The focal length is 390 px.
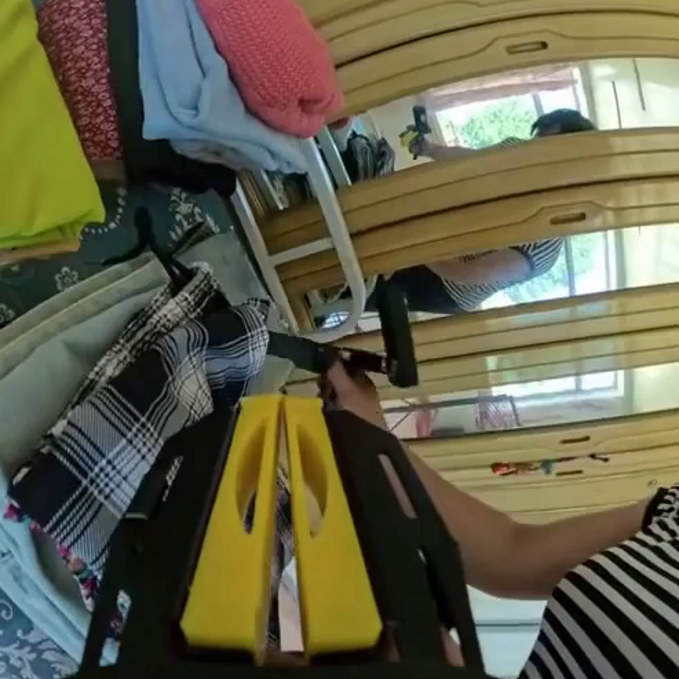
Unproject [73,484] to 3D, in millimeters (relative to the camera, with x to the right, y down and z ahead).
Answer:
(-121, 62, 140)

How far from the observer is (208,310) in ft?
0.950

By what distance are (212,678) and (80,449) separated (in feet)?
0.486

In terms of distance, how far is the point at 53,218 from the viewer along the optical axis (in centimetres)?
29.3

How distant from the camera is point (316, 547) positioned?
7.1 cm

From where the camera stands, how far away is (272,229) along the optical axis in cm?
98.3

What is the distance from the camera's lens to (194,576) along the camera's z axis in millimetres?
61

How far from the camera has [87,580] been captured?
0.512ft

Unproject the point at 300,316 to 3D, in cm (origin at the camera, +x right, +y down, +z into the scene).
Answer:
(-10.0, -6.3, 102.3)

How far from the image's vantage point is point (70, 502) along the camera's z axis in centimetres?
13.6

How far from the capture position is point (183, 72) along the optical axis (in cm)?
40.2

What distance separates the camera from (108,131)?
0.446 m

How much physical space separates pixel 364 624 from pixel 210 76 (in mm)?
550

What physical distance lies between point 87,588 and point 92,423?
0.106m

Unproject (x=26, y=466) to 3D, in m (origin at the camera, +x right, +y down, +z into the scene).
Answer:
(-0.145, 0.053, 0.134)
